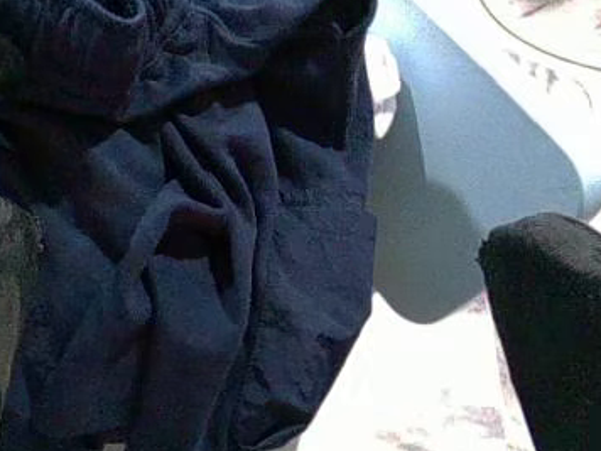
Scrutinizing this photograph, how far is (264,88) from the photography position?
1.086 ft

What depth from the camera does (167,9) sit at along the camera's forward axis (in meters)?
0.285

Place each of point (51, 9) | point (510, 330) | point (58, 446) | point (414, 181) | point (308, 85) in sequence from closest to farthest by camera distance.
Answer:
1. point (510, 330)
2. point (51, 9)
3. point (58, 446)
4. point (308, 85)
5. point (414, 181)

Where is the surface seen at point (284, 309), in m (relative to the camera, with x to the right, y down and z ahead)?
(-0.008, 0.037, 0.301)

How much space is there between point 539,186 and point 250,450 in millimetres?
204

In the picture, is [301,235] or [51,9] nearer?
[51,9]

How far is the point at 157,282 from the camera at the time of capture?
10.70 inches

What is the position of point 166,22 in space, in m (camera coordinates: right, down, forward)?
(-0.057, -0.085, 0.284)

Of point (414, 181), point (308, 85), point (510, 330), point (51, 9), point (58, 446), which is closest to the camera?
point (510, 330)

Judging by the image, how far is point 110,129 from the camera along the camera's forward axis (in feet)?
0.927

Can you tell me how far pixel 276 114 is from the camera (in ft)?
1.114

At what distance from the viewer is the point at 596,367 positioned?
3.17 inches

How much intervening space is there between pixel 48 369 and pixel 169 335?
51mm

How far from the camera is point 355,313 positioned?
326mm

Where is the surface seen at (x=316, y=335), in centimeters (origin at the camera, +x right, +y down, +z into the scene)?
(0.6, 4.8, 30.7)

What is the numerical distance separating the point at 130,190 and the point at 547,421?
21.4cm

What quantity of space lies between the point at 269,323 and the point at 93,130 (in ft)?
0.362

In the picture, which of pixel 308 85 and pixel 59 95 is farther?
pixel 308 85

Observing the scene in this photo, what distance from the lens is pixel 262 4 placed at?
30.9 cm

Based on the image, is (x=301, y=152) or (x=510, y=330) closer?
(x=510, y=330)

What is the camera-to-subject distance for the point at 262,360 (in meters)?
0.293

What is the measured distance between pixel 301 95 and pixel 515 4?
57.29 inches

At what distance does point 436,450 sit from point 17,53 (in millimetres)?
828
